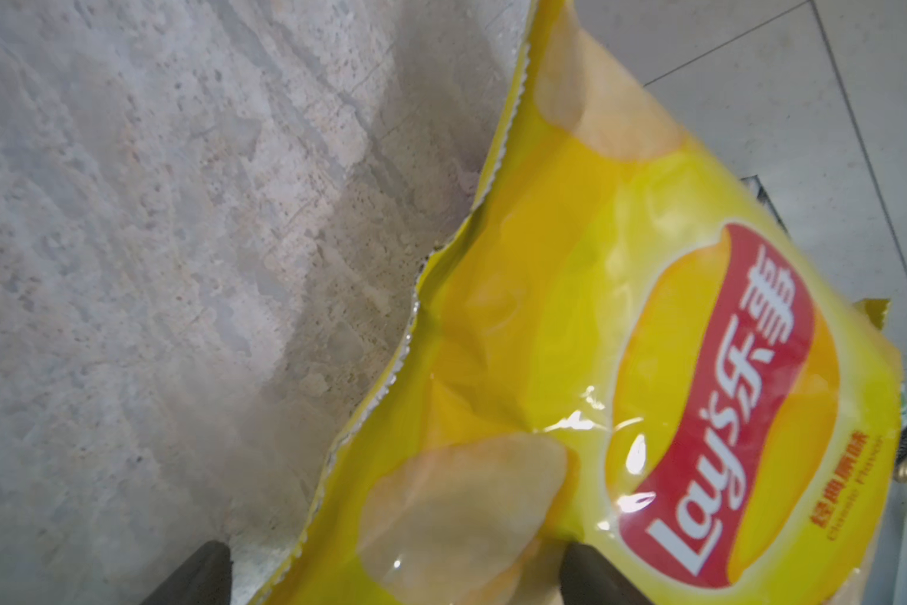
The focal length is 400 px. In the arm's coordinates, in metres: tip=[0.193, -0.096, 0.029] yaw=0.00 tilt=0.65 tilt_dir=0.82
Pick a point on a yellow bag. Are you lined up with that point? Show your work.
Yellow bag: at (638, 392)
Going straight down, the gripper lands at: (398, 560)
Gap right in the image ≈ 0.040 m
Gap up in the image ≈ 0.040 m
Image right, in the arm's axes = (cos(yaw), sin(yaw)) = (cos(0.00), sin(0.00)) = (1.000, 0.000)
Image up, in the arm's axes = (-sin(yaw), cos(yaw)) = (0.000, 1.000)
Move = gap right * image right + gap up * image up = 0.040 * (1.000, 0.000) + 0.040 * (0.000, 1.000) = (0.040, 0.040) m
New position = tip + move = (0.193, -0.096) + (0.040, 0.040) = (0.233, -0.056) m
Distance to move = sqrt(0.040^2 + 0.040^2) = 0.057 m
Lined up (within 0.02 m)? 0.057 >= 0.02, so no
